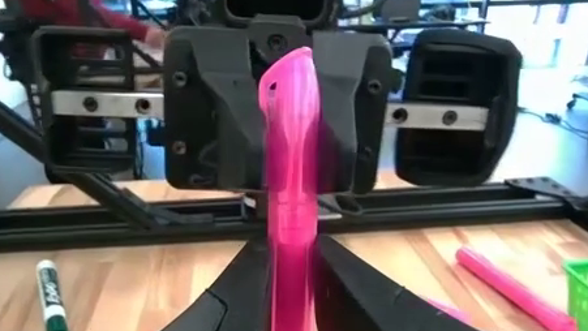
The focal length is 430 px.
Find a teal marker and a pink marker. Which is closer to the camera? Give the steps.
Teal marker: pixel (47, 273), depth ≈ 41.7 cm
Pink marker: pixel (288, 86), depth ≈ 10.5 cm
Comparison: 10.5 < 41.7
Answer: pink marker
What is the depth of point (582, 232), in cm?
47.9
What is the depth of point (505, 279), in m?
0.39
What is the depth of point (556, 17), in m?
4.19
